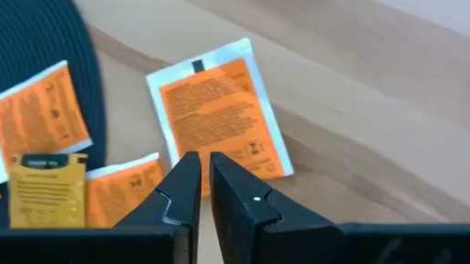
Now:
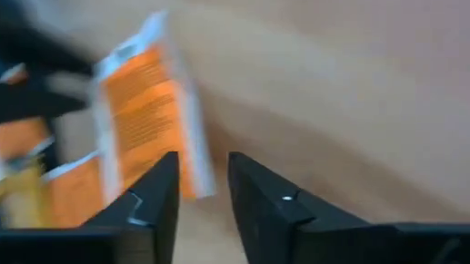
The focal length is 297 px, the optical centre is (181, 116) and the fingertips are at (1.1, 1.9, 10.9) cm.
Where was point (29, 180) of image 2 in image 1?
[70, 179]
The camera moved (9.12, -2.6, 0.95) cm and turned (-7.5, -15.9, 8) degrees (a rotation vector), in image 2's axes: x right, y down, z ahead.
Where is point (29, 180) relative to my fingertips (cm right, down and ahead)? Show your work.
In image 1: (70, 179)
Lens distortion: small
Without the rotation = (70, 179) rotated by (7.5, 15.9, -8) degrees = (165, 145)
Parallax in x = 165 - 29 = 136 px
Pixels from centre = 165 - 181 = -16 px
Depth = (focal length * move right - pixels from centre * move ahead) / parallax = (297 * 9.12 - (-16) * 0.95) / 136 = (2708.64 - (-15.2)) / 136 = 2723.84 / 136 = 20.0 cm
Right of the camera = (x - centre x) * depth / focal length = (29 - 181) * 20.0 / 297 = -10.2 cm
Down from the camera = (y - centre y) * depth / focal length = (180 - 116) * 20.0 / 297 = 4.3 cm
From the fingertips = (right, down, depth) - fingertips = (-10.2, 4.3, 20.0) - (1.1, 1.9, 10.9) = (-11.3, 2.4, 9.1) cm
If I closed now, would that point be between the fingertips? no
